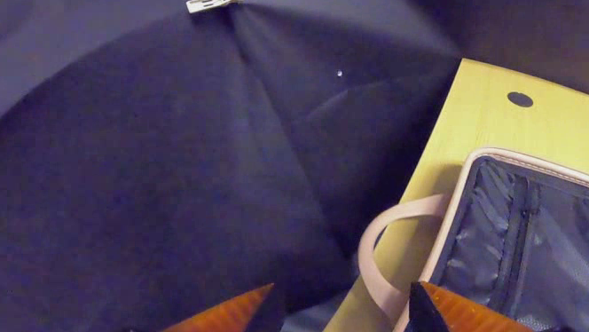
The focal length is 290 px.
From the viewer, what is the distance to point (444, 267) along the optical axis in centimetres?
21.4

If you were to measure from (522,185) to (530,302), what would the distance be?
15.2 centimetres

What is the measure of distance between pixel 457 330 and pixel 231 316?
0.10m

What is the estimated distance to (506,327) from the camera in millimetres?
75

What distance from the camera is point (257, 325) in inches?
4.31

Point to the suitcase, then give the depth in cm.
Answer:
[534, 242], 20.3 cm

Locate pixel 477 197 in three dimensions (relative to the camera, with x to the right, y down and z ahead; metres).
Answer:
(0.185, 0.039, 0.245)

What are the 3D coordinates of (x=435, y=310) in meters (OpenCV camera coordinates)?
(0.061, 0.077, 0.104)

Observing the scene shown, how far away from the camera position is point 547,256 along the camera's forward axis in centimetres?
18.9

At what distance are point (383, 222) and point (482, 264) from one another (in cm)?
12.3

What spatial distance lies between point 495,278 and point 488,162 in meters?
0.15

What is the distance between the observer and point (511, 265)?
199 millimetres

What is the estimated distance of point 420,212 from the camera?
295 mm

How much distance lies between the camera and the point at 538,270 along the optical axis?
18.5 cm

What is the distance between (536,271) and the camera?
18.5cm
